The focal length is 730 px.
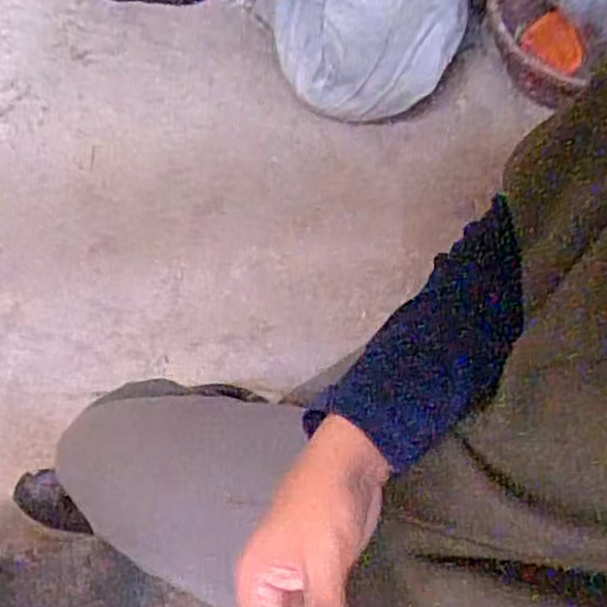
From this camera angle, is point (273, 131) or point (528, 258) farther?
point (273, 131)

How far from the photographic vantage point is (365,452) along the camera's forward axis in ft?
1.171

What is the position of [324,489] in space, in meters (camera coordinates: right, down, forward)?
(0.010, 0.090, 0.351)

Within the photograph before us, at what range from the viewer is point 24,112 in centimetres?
149.0

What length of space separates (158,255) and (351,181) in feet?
1.360

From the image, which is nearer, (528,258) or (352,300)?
(528,258)

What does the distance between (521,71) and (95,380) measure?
1046mm

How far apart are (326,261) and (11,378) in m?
0.597

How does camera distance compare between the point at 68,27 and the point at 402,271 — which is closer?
the point at 402,271

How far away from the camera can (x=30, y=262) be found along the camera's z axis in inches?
51.97

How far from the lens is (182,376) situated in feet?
4.038

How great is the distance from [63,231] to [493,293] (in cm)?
108.8

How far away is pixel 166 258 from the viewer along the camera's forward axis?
1356 mm

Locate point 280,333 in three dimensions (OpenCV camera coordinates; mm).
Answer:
(-40, 55, 1296)

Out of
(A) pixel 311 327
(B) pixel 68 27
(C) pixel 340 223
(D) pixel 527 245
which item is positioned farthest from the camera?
(B) pixel 68 27

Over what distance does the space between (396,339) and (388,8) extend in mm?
1282

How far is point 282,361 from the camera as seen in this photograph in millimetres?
1264

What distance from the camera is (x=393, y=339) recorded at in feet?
1.427

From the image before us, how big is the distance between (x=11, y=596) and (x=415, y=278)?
961 millimetres

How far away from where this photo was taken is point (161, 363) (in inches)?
48.89

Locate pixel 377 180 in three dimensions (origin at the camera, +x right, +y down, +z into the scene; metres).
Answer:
(0.145, -0.238, 1.495)

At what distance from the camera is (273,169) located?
1.488 meters

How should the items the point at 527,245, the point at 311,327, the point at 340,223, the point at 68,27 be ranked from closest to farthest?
the point at 527,245 < the point at 311,327 < the point at 340,223 < the point at 68,27
